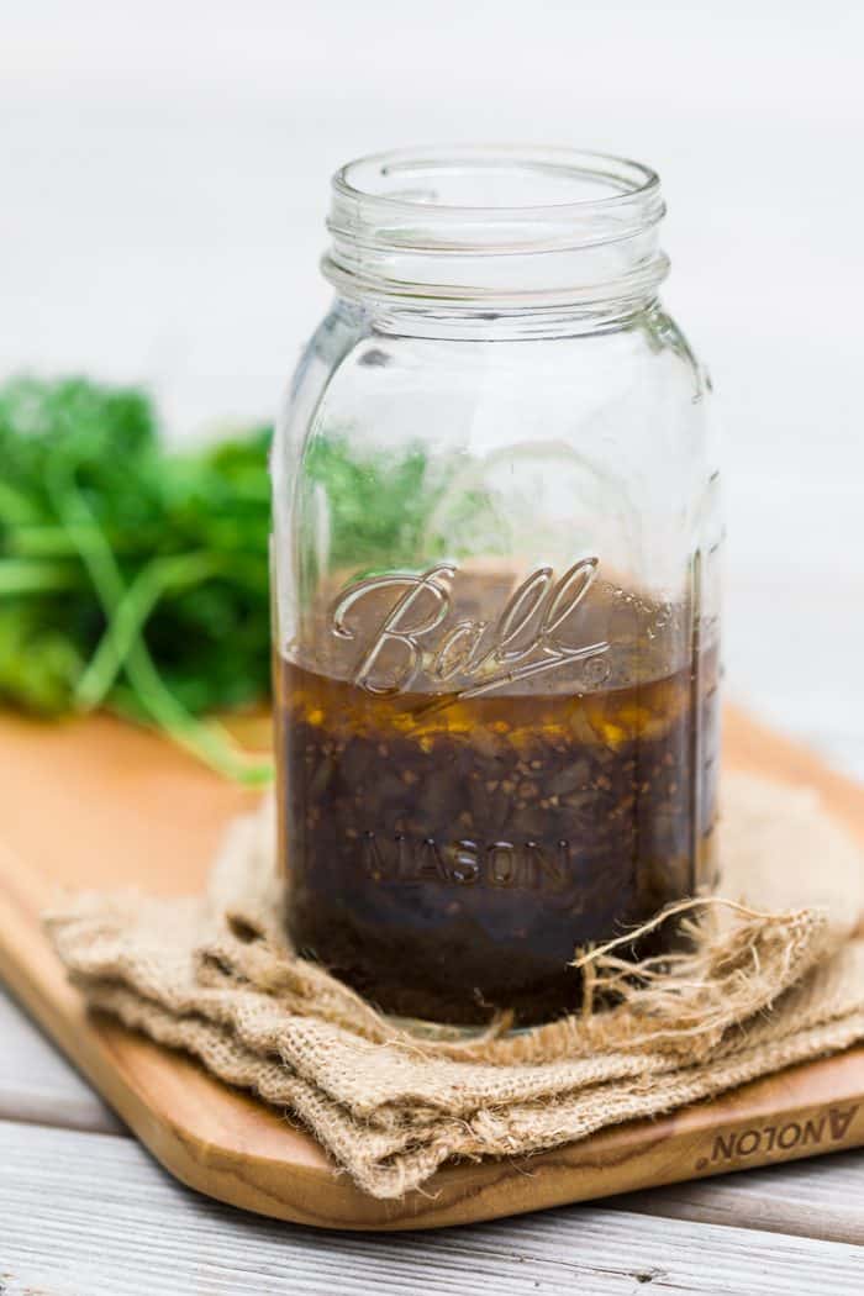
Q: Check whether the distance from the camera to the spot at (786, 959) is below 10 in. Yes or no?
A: no
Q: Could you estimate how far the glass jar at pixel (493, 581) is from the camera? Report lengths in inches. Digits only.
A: 25.3
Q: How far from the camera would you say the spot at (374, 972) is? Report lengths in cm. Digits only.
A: 62.8
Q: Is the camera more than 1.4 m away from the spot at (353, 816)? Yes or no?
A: no
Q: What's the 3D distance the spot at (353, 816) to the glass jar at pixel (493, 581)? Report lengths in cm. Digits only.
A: 6.2
